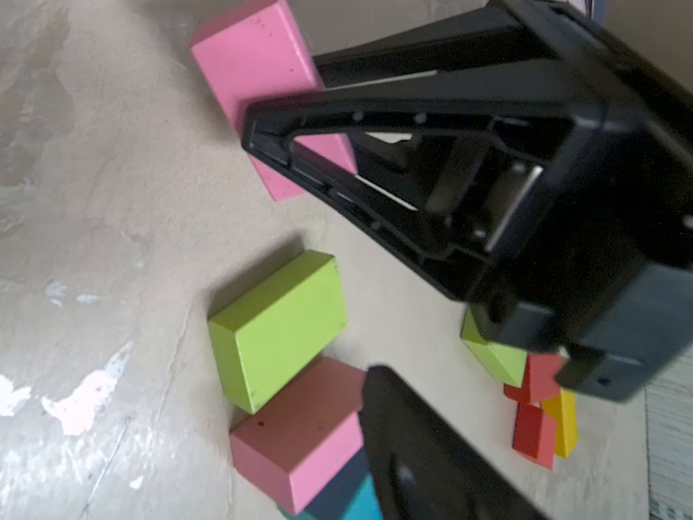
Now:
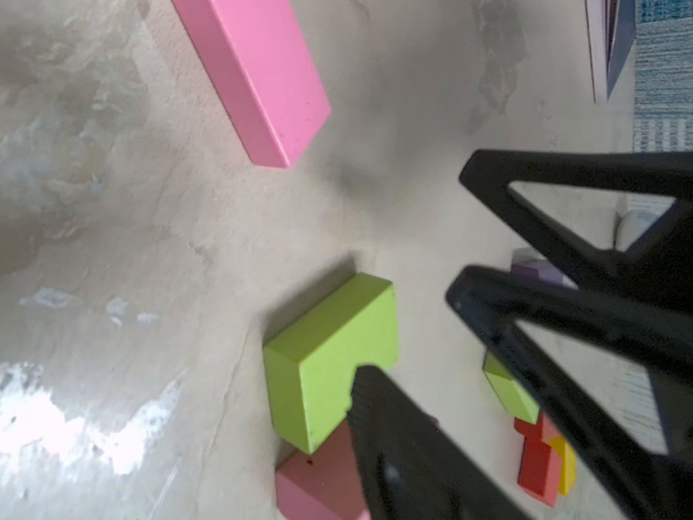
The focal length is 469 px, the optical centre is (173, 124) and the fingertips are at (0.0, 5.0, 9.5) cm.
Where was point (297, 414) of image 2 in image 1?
[238, 378]
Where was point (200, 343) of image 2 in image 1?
[142, 319]
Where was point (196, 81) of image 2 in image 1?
[121, 89]
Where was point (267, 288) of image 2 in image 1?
[209, 268]
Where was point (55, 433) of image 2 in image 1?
[5, 399]
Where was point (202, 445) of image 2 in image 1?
[151, 410]
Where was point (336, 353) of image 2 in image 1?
[278, 323]
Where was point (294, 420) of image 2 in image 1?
[237, 384]
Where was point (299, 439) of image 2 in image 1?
[242, 401]
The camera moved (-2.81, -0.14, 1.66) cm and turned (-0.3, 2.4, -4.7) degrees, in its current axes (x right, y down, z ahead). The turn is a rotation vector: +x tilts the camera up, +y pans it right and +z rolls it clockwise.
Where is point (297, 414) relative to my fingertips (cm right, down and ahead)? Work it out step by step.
In image 1: (238, 378)
Lens distortion: small
With the camera's turn undone = (238, 378) rotated by (0.3, -2.4, 4.7) degrees = (197, 377)
Disparity in x = 197 − 297 = -100 px
Pixels from centre = 197 − 173 = 24 px
Depth = (focal length × move right − pixels from centre × move ahead) ÷ disparity = (469 × (-2.81) − 24 × 1.66) ÷ (-100) = (-1317.89 − 39.84) ÷ (-100) = -1357.73 ÷ (-100) = 13.6 cm
Right of the camera ≈ 3.6 cm
Down from the camera ≈ 7.9 cm
Offset = (right, down, depth) − fingertips = (3.6, 7.9, 13.6) − (0.0, 5.0, 9.5) = (3.6, 2.9, 4.1) cm
Would closing now pinch that exact spot? no
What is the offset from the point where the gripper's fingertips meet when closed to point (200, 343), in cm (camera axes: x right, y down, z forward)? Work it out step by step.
In image 1: (142, 319)
Lens distortion: small
With the camera's turn undone = (142, 319) rotated by (0.3, -2.4, 4.7) degrees = (106, 313)
Disparity in x = 106 − 200 = -94 px
Pixels from centre = 106 − 173 = -67 px
Depth = (focal length × move right − pixels from centre × move ahead) ÷ disparity = (469 × (-2.81) − (-67) × 1.66) ÷ (-94) = (-1317.89 − (-111.22)) ÷ (-94) = -1206.67 ÷ (-94) = 12.8 cm
Right of the camera ≈ 0.7 cm
Down from the camera ≈ 5.7 cm
Offset = (right, down, depth) − fingertips = (0.7, 5.7, 12.8) − (0.0, 5.0, 9.5) = (0.7, 0.7, 3.3) cm
Would closing now pinch that exact spot? no
